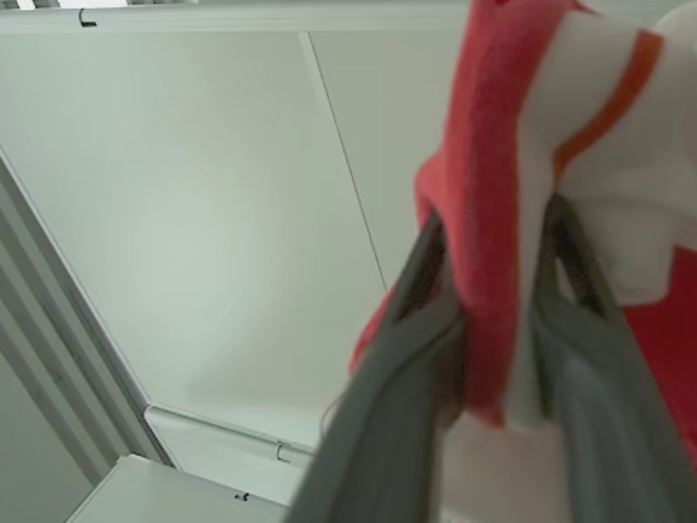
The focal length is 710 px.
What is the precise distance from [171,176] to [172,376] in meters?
0.59

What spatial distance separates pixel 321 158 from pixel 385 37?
23.3 cm

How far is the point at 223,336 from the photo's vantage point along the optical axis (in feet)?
4.74

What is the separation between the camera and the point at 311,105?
0.96m

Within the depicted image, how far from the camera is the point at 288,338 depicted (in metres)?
1.34

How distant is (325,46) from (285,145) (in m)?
0.19

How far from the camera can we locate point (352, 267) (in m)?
1.13

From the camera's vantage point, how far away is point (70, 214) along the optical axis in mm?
1420

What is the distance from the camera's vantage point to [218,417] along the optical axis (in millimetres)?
1654

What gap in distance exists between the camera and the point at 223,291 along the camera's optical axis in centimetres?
134.5

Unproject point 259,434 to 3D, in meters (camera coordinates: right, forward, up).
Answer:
(-0.177, 1.605, -0.359)

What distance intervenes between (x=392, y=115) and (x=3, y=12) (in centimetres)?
66.1

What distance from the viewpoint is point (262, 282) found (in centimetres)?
127.0

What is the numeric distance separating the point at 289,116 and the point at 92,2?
0.33 m

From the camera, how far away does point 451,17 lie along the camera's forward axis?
0.75 m

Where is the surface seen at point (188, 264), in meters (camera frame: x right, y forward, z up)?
(-0.280, 1.344, -0.001)

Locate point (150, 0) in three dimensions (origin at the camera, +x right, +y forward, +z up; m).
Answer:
(-0.274, 1.001, 0.363)
